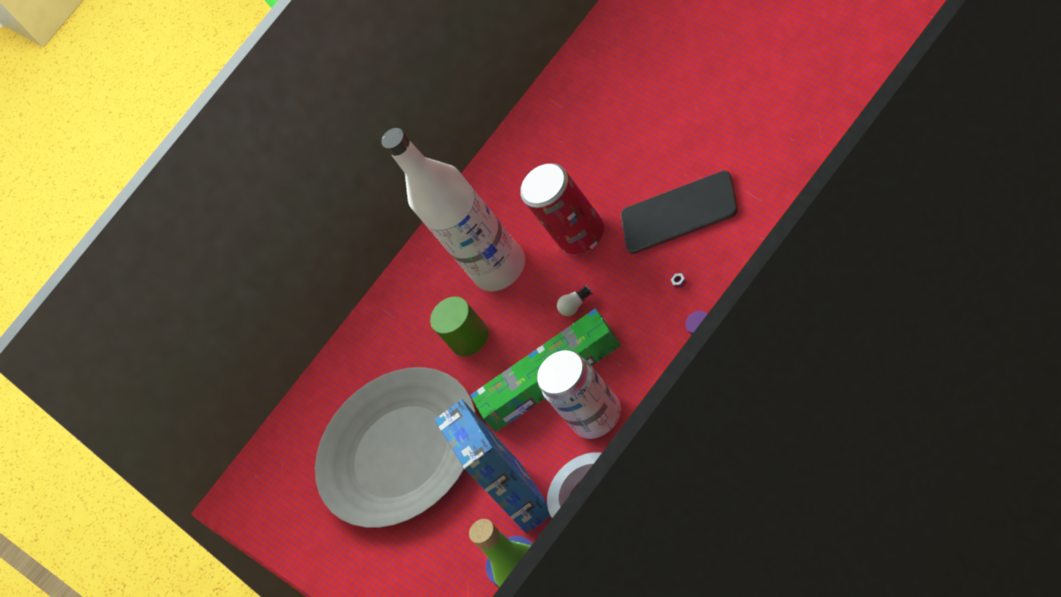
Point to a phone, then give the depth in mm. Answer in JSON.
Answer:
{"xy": [679, 212], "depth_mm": 3384}

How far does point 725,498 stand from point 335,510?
0.72 m

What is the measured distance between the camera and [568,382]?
10.433 ft

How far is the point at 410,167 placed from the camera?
10.760ft

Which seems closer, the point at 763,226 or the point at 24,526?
the point at 763,226

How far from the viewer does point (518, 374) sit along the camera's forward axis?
130.76 inches

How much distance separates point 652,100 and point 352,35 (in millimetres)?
431

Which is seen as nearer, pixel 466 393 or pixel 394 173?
pixel 466 393

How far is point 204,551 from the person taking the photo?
444.7 centimetres

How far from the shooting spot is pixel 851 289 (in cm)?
281.9

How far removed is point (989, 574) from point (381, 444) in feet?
2.57

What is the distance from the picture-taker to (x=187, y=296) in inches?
141.66

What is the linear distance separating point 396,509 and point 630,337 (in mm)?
363

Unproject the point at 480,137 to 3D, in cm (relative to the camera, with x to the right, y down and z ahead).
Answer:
(-7.4, -23.5, 387.7)

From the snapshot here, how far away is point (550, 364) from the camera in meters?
3.21

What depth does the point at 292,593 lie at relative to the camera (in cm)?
396.7

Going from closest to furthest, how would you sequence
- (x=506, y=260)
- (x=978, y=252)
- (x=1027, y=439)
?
(x=978, y=252)
(x=1027, y=439)
(x=506, y=260)

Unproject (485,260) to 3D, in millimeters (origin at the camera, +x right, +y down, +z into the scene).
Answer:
(-58, -49, 3407)

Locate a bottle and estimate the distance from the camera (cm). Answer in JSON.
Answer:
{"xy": [457, 216], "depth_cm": 333.5}
